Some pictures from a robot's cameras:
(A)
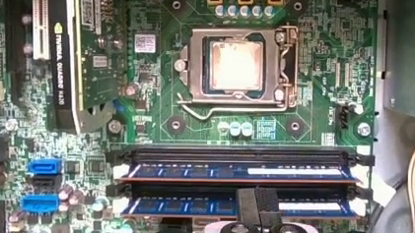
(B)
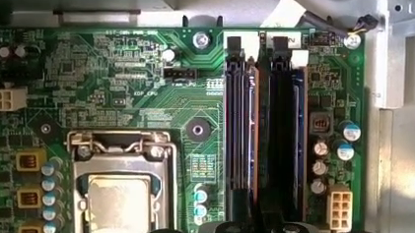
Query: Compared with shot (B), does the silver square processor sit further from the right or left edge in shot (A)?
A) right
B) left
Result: B
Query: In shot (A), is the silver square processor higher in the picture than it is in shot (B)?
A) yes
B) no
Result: A
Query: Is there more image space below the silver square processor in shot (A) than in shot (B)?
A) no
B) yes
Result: B
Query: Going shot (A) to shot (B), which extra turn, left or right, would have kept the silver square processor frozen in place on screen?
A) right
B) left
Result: B
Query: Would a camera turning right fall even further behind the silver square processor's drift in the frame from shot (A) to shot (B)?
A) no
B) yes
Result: B
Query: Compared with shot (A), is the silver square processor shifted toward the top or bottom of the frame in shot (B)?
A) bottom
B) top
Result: A
